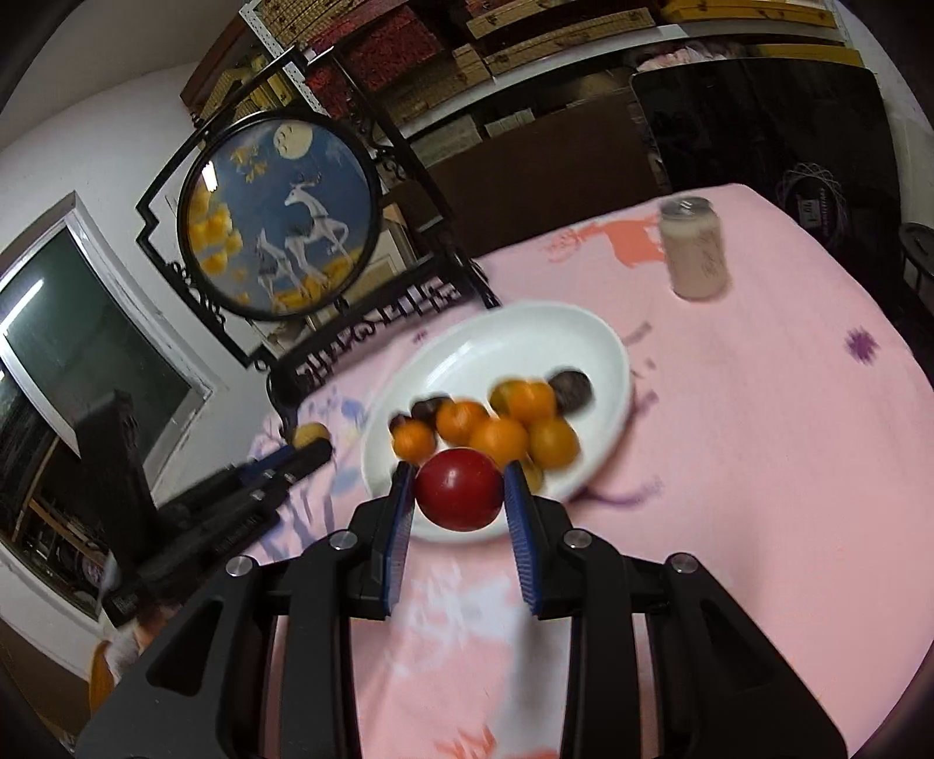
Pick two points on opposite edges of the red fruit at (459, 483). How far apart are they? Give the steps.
Real size ≈ 3.0 cm
Opposite edges: (459, 448), (459, 531)
Size in pixels = 531 − 448 = 83 px
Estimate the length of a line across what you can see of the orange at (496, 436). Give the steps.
Real size ≈ 3.7 cm
Opposite edges: (480, 424), (524, 457)
Size in pixels = √((524 − 480)² + (457 − 424)²) = 55 px
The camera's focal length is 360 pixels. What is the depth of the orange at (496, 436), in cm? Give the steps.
Depth = focal length × real size / size in pixels = 360 × 3.7 / 55 = 24.2 cm
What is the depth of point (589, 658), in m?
0.043
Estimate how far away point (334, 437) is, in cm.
44.2
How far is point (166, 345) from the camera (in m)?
1.051
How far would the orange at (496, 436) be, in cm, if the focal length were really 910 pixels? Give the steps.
Depth = focal length × real size / size in pixels = 910 × 3.7 / 55 = 61.2 cm
